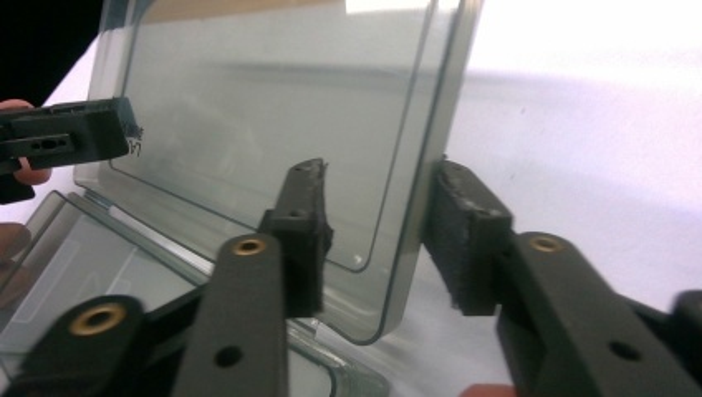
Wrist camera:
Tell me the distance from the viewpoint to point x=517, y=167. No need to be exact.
129 millimeters
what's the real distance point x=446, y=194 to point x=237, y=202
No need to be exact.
117 millimeters
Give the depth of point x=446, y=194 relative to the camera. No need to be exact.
86 millimeters
